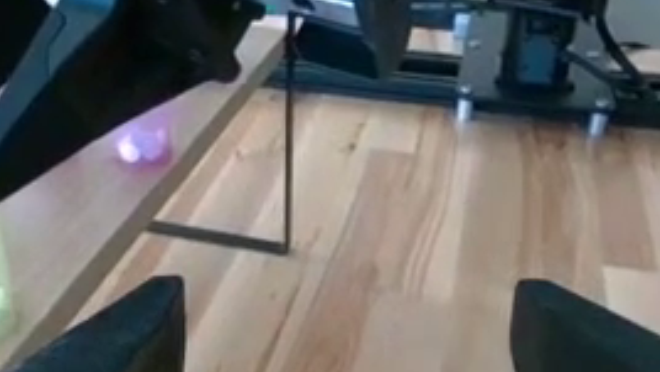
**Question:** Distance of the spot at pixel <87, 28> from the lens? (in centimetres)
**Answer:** ~20.0 cm

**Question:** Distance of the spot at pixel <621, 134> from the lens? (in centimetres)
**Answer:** ~64.5 cm

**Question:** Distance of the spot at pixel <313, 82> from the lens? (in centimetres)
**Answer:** ~70.6 cm

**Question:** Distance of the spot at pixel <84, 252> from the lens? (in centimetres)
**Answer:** ~25.3 cm

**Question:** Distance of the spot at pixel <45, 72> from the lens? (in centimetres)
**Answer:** ~19.6 cm

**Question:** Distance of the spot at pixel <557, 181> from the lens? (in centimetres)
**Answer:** ~58.2 cm

